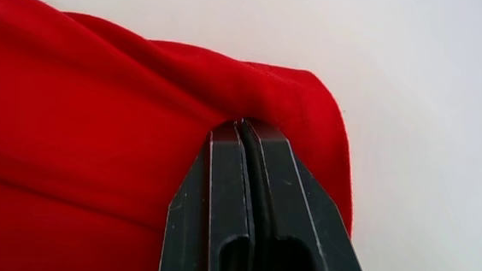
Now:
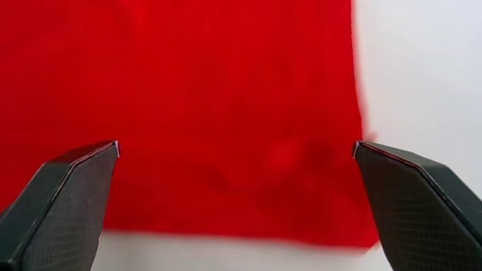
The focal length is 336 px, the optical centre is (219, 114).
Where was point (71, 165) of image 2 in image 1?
on the gripper
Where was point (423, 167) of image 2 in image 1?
on the gripper
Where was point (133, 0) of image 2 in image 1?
out of view
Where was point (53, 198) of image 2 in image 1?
on the gripper
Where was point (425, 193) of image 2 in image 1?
on the gripper
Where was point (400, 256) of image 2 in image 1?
on the gripper
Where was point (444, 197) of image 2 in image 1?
on the gripper
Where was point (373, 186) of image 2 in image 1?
on the gripper
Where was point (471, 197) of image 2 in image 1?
on the gripper
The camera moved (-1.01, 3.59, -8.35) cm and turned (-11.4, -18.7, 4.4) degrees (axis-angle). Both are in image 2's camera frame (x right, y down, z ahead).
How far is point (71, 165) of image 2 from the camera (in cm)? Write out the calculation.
In image 1: it moves with the camera, so can't triangulate
Estimated depth ≈ 7.2 cm
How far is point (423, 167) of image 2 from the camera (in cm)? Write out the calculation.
In image 1: it moves with the camera, so can't triangulate
Estimated depth ≈ 7.1 cm
